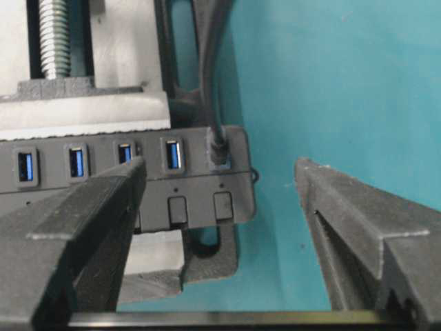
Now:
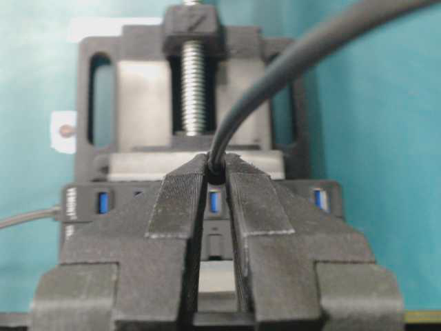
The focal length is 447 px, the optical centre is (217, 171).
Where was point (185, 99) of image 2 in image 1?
[43, 33]
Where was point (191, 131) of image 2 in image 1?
[51, 73]
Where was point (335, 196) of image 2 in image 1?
[239, 146]
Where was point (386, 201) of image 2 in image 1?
[316, 151]
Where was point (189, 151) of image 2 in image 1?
[42, 100]
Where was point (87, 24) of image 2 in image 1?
out of view
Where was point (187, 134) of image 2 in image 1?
[47, 77]
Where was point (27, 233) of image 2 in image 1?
out of view
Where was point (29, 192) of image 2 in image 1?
out of view
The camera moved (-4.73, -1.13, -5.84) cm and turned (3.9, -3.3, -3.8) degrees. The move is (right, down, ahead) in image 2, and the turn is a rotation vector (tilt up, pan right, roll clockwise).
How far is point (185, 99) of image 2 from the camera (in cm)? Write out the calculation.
Same point in image 1: (43, 33)
Lens distortion: small
Corrected for the turn = (43, 33) rotated by (-3.9, 3.3, 3.8) degrees = (83, 58)
Shift in x = 83 - 185 = -102 px
Pixels from centre = 83 - 217 = -134 px
Depth = (focal length * move right - pixels from centre * move ahead) / shift = (447 * (-4.73) - (-134) * (-5.84)) / (-102) = (-2114.31 - 782.56) / (-102) = -2896.87 / (-102) = 28.4 cm
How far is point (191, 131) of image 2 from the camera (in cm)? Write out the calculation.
Same point in image 1: (51, 73)
Lens distortion: small
Corrected for the turn = (51, 73) rotated by (-3.9, 3.3, 3.8) degrees = (87, 96)
Shift in x = 87 - 191 = -104 px
Pixels from centre = 87 - 217 = -130 px
Depth = (focal length * move right - pixels from centre * move ahead) / shift = (447 * (-4.73) - (-130) * (-5.84)) / (-104) = (-2114.31 - 759.2) / (-104) = -2873.51 / (-104) = 27.6 cm
